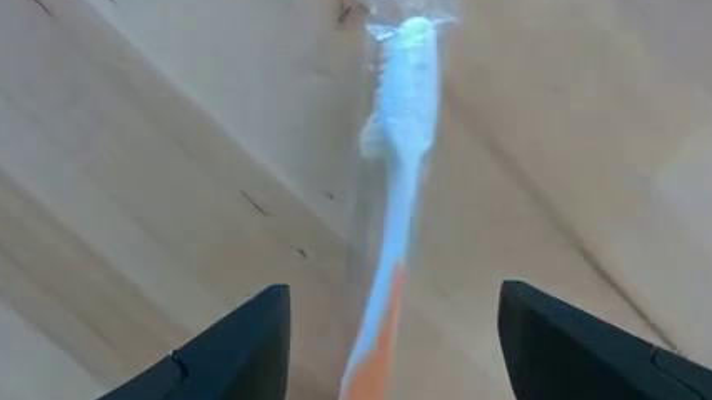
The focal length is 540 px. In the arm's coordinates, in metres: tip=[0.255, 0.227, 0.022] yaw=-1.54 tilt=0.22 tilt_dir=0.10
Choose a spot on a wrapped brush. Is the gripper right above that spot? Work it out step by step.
Wrapped brush: at (382, 257)
Where the gripper would land: (396, 269)
Offset right in the picture ≈ -0.003 m
Offset up in the picture ≈ 0.003 m
Picture right, in the arm's axes = (cos(yaw), sin(yaw)) = (cos(-1.54), sin(-1.54)) = (0.031, -1.000)
Picture up, in the arm's axes = (-sin(yaw), cos(yaw)) = (1.000, 0.031)
Move = offset right · picture right + offset up · picture up = -0.003 · (0.031, -1.000) + 0.003 · (1.000, 0.031) = (0.003, 0.003) m
Goal = tip + move = (0.255, 0.227) + (0.003, 0.003) = (0.258, 0.230) m
Length of the move = √(0.003² + 0.003²) = 0.004 m
Lined up (within 0.02 m)? 0.004 < 0.02, so yes
